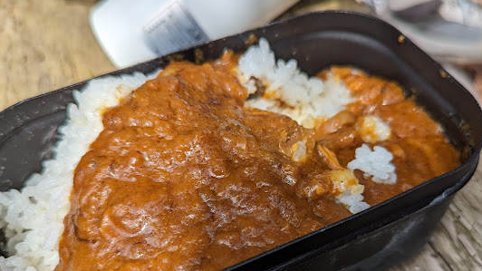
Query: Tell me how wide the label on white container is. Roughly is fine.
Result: The label on white container: about 2 centimeters.
